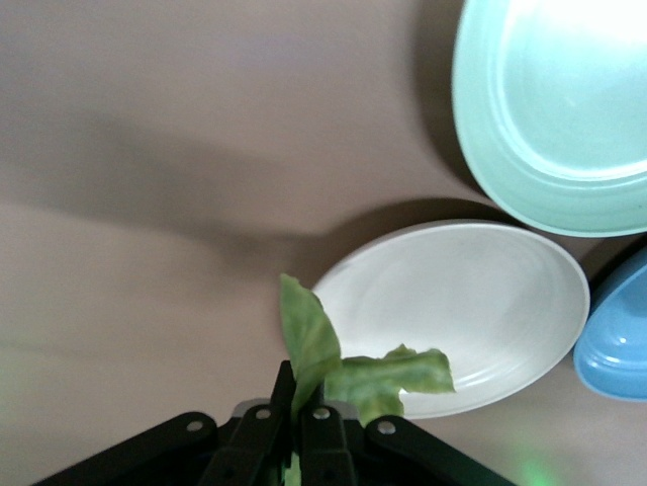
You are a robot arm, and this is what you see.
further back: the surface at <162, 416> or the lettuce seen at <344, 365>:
The surface at <162, 416>
